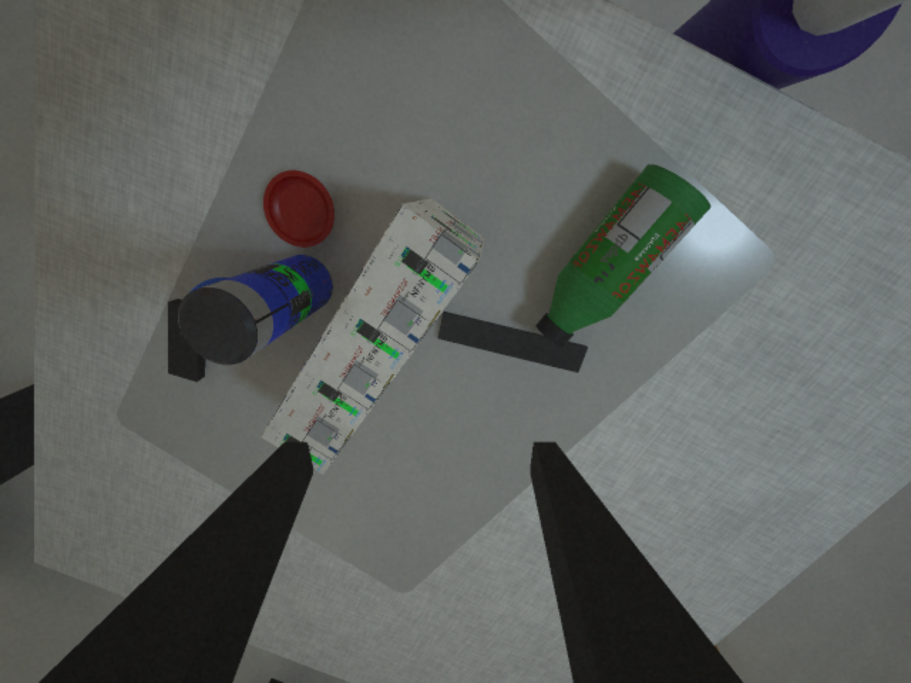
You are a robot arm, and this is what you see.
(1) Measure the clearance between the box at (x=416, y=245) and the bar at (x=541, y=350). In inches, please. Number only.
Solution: 0.3
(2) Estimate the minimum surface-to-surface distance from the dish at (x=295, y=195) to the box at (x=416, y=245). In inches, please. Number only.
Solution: 2.2
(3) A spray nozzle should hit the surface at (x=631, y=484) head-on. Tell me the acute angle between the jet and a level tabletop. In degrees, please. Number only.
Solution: 90
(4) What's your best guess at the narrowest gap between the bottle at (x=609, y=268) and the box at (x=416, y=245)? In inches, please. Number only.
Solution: 2.6
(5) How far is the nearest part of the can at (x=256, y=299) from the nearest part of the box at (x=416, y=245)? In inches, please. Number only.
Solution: 1.1
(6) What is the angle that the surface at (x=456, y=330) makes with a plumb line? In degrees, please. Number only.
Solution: 90
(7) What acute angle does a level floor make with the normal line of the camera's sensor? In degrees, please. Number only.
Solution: 68
